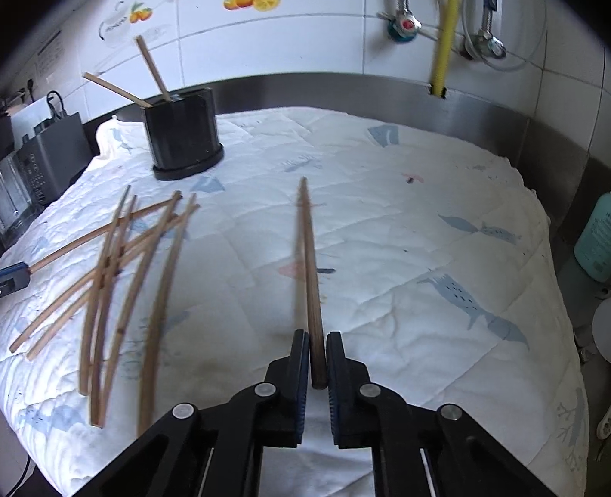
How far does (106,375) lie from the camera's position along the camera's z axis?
0.391ft

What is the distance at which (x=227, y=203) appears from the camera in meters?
0.263

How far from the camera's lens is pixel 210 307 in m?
0.162

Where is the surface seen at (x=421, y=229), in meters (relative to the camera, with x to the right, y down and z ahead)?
(0.102, -0.018, 0.217)

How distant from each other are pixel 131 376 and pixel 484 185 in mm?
395

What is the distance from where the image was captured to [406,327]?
0.144 m

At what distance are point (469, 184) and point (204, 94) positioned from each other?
0.355m

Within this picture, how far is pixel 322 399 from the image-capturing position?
114 millimetres

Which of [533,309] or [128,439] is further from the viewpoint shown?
[533,309]

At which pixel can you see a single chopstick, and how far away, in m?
(307,250), 0.193 m

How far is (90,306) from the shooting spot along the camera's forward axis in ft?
0.521

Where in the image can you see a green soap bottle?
(606, 235)

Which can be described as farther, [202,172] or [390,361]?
[202,172]

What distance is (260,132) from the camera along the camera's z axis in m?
0.409

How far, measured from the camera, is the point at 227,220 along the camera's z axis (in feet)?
0.780

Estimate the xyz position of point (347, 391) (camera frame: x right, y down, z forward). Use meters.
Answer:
(0.013, 0.047, 0.077)

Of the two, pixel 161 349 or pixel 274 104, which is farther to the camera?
pixel 274 104

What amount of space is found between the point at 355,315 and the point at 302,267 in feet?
0.175

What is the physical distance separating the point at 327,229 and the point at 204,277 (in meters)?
0.106
